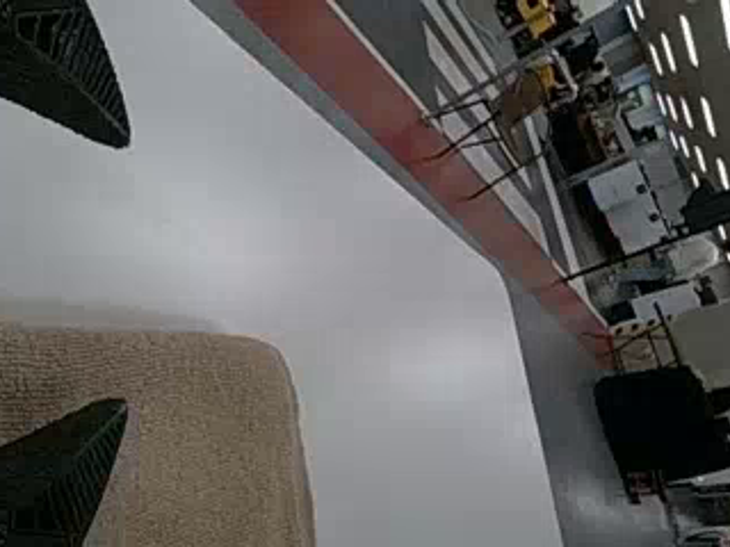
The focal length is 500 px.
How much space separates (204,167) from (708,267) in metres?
7.070

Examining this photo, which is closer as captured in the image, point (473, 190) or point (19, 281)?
point (19, 281)

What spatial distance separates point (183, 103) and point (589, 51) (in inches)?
290.21

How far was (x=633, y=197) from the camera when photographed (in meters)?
6.453

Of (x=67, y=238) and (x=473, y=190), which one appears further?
(x=473, y=190)

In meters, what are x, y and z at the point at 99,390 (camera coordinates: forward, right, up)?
(0.194, -0.109, -0.048)

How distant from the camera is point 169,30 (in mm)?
350

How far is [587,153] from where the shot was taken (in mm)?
6579

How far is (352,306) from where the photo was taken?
41.9cm

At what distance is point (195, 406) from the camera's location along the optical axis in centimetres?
22.7

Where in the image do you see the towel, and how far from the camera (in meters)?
[208,434], 0.229 meters

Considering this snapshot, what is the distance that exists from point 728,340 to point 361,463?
20.102 ft

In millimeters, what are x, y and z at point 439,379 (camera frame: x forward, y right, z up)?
(501, 73, -106)

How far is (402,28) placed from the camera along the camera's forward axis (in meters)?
3.821

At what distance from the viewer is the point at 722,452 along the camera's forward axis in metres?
3.936

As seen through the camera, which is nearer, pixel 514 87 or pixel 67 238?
pixel 67 238

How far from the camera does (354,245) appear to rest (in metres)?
0.460

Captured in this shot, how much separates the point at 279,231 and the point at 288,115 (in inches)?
5.24
